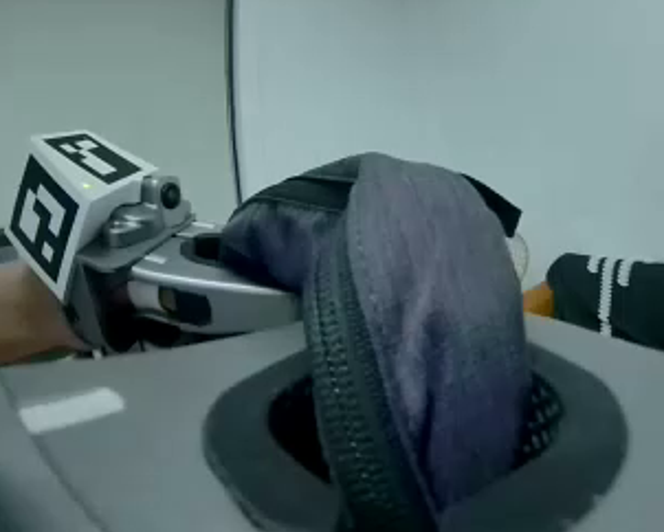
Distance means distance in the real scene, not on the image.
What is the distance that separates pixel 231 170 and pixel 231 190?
0.114 meters

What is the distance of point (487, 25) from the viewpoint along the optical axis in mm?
1343

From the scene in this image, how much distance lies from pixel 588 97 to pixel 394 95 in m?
1.248

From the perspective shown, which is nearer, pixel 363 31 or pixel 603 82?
pixel 603 82

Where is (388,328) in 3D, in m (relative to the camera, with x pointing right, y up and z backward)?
(0.013, -0.015, -0.084)

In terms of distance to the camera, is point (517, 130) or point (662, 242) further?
point (517, 130)

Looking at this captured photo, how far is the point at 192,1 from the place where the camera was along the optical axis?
1585 mm

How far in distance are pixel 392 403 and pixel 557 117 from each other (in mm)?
1655

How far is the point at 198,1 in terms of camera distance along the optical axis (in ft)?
5.233

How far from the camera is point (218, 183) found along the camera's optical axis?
1930mm

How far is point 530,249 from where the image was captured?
5.114 feet

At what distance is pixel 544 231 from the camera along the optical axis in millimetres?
1458

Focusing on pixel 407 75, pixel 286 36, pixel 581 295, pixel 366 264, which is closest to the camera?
pixel 366 264

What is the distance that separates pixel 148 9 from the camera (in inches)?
60.27

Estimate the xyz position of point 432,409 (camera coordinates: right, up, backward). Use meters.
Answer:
(0.022, -0.035, -0.080)

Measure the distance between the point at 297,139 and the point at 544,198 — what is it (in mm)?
1385

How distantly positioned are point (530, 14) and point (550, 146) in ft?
2.323

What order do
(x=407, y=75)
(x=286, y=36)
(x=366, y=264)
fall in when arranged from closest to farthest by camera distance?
(x=366, y=264)
(x=286, y=36)
(x=407, y=75)

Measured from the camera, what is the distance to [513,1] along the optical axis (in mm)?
1151

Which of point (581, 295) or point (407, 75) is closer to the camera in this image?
point (581, 295)

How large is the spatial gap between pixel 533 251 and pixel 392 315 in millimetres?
1779

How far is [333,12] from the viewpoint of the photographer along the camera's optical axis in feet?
5.542

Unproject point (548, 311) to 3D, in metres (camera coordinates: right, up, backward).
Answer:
(1.013, -0.284, -1.454)
